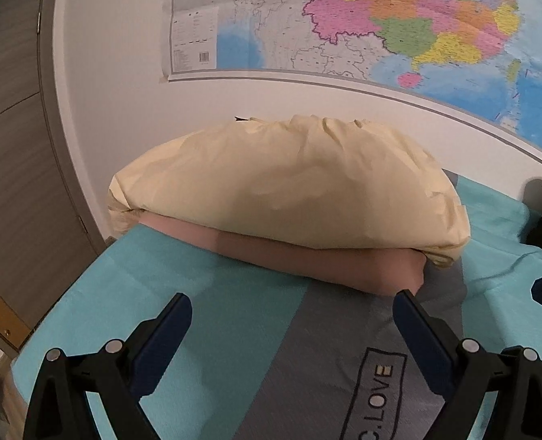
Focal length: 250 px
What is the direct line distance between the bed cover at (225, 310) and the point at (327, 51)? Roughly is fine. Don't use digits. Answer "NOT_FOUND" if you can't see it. forty-one centimetres
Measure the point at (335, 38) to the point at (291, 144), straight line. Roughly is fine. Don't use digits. twenty-three centimetres
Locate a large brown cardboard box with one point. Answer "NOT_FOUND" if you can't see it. NOT_FOUND
